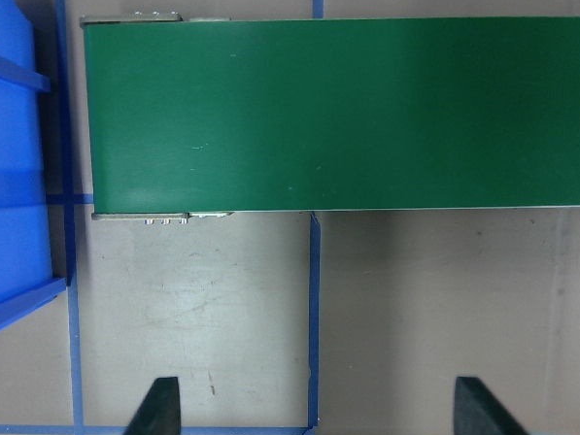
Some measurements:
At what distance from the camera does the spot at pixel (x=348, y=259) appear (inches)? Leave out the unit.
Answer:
17.5
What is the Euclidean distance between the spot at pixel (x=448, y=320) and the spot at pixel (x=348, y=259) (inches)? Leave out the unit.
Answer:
4.7
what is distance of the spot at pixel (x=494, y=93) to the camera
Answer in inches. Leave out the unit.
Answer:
14.4
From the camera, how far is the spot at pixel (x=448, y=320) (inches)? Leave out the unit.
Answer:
17.8
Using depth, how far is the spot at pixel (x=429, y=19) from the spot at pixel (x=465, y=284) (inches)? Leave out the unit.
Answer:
9.8
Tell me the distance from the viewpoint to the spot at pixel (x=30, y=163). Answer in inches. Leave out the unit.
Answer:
16.0
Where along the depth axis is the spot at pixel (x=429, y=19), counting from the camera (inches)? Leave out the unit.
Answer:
14.2
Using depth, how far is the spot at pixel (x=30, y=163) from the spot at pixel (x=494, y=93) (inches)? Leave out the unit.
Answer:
15.9
